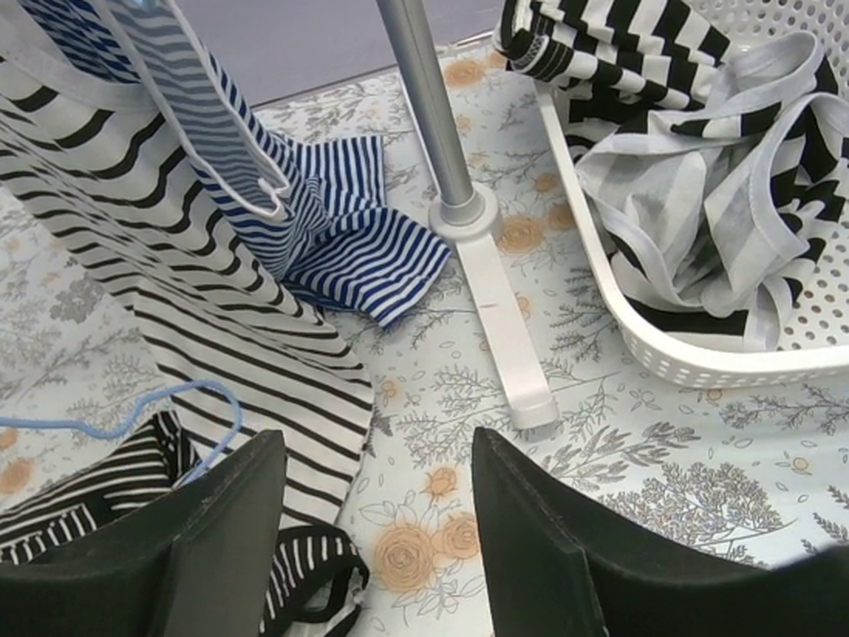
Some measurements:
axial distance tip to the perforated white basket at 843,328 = 19.0 cm
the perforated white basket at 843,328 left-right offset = right: 30.0 cm
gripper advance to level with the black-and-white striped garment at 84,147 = 13.5 cm
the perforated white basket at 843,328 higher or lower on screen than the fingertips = higher
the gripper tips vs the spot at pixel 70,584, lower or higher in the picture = higher
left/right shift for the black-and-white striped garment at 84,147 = left: 11.6 cm
